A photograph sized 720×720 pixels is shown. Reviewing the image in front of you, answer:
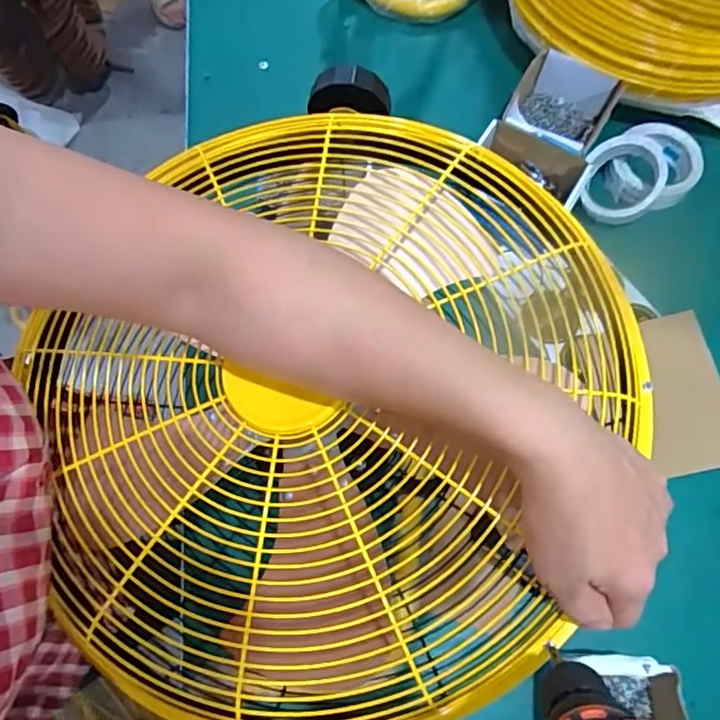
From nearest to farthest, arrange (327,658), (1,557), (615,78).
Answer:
(1,557) → (327,658) → (615,78)

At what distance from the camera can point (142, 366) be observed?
36.2 cm

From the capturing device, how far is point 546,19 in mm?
781

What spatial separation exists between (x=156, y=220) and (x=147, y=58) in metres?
1.871

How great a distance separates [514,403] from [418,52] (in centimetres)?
74.6

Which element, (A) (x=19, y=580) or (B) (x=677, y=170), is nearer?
(A) (x=19, y=580)

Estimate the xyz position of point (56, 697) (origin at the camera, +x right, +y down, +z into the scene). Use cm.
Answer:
(-25.5, 28.4, 42.3)

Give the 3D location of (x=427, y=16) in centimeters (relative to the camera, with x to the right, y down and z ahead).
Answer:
(9.3, -48.4, 84.9)

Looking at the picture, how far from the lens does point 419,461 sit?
0.316 m

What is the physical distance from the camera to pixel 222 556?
358mm

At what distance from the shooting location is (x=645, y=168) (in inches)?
28.21

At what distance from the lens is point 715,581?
593 millimetres

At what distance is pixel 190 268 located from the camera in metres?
0.287

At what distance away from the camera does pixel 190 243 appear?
0.284 meters

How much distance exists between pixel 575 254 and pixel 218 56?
2.225ft

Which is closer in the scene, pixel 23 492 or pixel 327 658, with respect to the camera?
pixel 23 492

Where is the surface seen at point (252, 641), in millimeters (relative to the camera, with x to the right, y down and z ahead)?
(-70, 183, 337)

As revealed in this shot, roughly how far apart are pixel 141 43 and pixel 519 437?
6.774ft

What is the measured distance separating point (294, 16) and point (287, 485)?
77.0 cm

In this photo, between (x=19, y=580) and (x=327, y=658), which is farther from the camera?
(x=327, y=658)

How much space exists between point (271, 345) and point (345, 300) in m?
0.050

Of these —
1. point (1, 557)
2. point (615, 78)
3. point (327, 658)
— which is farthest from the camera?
point (615, 78)

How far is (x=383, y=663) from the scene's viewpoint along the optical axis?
32.4 cm
